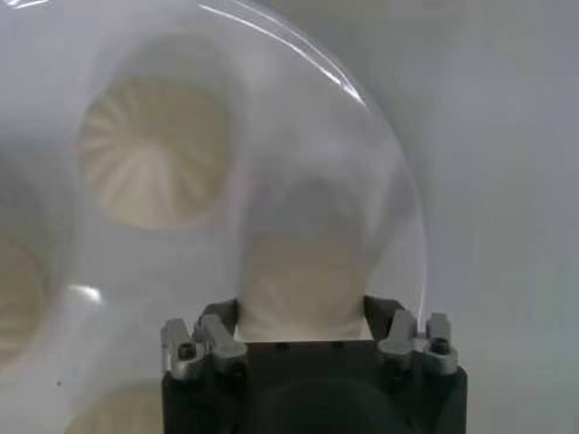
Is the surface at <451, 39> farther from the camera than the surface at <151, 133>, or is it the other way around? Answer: surface at <451, 39>
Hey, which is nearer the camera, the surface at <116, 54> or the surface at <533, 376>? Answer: surface at <116, 54>
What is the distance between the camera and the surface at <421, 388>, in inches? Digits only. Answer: 5.5
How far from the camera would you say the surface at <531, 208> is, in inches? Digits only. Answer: 11.1
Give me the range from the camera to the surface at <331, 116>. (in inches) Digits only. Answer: 9.1
